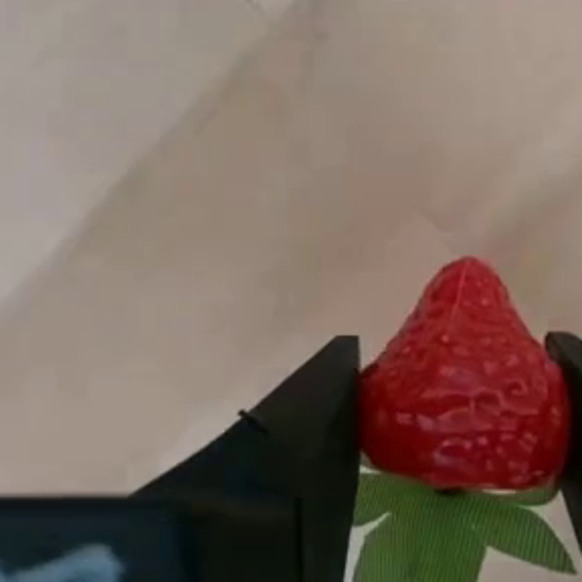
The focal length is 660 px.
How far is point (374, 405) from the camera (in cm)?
8.9
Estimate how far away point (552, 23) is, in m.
0.130
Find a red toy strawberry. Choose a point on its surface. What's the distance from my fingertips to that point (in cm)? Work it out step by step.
Where the fingertips would meet: pixel (451, 361), depth ≈ 10.9 cm
Red toy strawberry: pixel (463, 407), depth ≈ 8.5 cm
Forward = object depth - fingertip depth = 8.5 - 10.9 = -2.4 cm
Right of the fingertips ≈ -0.1 cm
Down from the fingertips ≈ 0.2 cm
Total distance = √(forward² + right² + down²) = √((-2.4)² + (-0.1)² + 0.2²) = 2.4 cm
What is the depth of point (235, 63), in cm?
13.0
